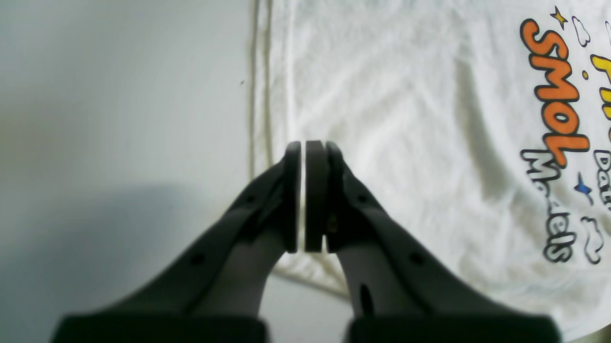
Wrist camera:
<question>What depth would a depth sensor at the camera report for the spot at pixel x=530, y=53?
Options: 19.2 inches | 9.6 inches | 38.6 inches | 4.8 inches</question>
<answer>9.6 inches</answer>
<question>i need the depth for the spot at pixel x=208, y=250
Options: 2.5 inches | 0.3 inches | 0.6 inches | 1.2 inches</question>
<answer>2.5 inches</answer>
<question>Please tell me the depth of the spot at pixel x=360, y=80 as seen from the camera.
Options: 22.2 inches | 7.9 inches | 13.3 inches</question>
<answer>7.9 inches</answer>
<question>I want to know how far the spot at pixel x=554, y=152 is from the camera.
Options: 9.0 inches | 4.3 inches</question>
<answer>9.0 inches</answer>
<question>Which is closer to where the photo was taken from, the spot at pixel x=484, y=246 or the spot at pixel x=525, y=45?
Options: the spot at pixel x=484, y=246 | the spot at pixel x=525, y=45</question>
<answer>the spot at pixel x=484, y=246</answer>
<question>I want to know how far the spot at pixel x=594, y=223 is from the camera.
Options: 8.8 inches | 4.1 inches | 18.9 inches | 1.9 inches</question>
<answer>8.8 inches</answer>
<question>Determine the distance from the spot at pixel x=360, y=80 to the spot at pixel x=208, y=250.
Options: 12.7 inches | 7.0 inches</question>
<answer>7.0 inches</answer>
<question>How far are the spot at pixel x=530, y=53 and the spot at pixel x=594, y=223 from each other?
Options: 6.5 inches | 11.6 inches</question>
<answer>6.5 inches</answer>
